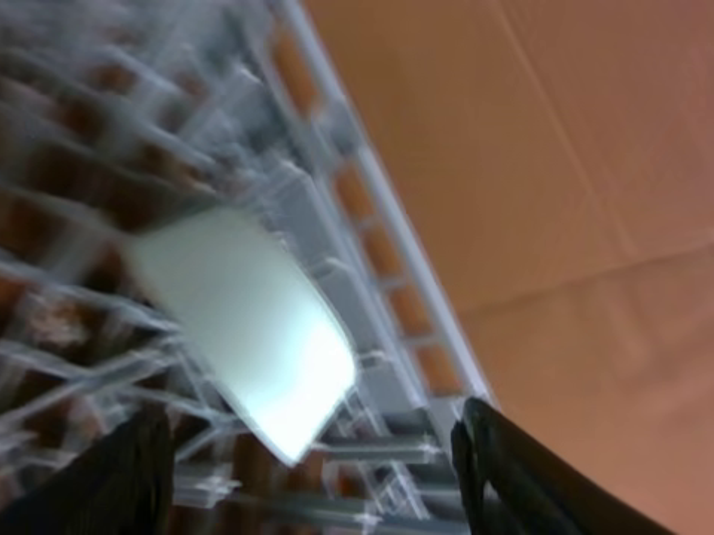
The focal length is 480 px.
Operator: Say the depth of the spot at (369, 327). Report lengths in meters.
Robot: Depth: 0.305 m.
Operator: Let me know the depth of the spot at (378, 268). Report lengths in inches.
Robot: Roughly 11.5 in.
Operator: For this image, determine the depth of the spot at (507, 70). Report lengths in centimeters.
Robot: 31.7 cm, roughly.
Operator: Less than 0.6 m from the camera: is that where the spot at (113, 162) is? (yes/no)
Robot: Yes.
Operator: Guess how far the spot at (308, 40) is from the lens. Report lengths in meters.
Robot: Around 0.282 m.
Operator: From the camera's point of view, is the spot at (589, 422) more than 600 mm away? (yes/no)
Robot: No.
